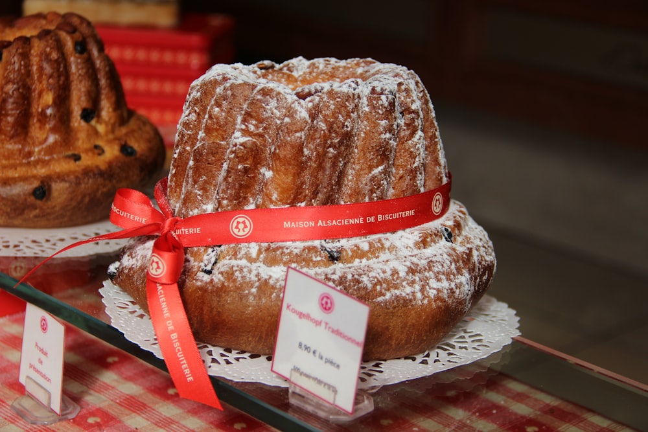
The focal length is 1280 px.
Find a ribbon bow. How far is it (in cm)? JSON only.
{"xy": [162, 287], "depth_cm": 67.7}
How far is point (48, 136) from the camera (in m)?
0.859
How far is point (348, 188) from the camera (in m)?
0.689
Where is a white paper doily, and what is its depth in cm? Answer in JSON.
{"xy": [254, 368], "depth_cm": 66.5}
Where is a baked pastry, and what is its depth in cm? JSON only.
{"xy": [317, 166], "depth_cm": 67.8}
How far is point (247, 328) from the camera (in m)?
0.673
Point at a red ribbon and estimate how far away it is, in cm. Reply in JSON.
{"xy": [233, 233], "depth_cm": 67.5}
